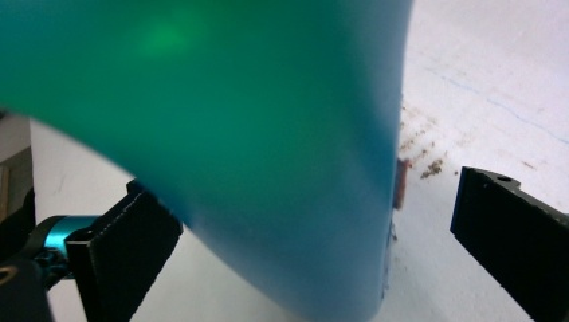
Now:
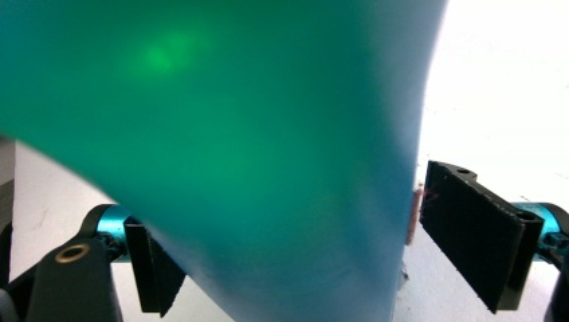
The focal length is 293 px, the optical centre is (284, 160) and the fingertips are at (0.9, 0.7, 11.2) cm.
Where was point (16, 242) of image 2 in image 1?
[39, 206]
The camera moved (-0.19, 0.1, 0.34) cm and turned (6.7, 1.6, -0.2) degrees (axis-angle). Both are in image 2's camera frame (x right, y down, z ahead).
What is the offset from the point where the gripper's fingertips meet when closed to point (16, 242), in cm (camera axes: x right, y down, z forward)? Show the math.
In image 1: (39, 206)
Lens distortion: small
With the camera's turn undone = (39, 206) rotated by (-6.7, -1.6, 0.2) degrees = (18, 243)
Disparity in x = 18 - 16 = 2 px, too small to triangulate
Depth ≈ 21.5 cm
Right of the camera ≈ -19.8 cm
Down from the camera ≈ 6.1 cm
From the fingertips = (right, down, depth) - fingertips = (-19.8, 6.1, 21.5) - (0.9, 0.7, 11.2) = (-20.7, 5.4, 10.3) cm
Between the fingers? no
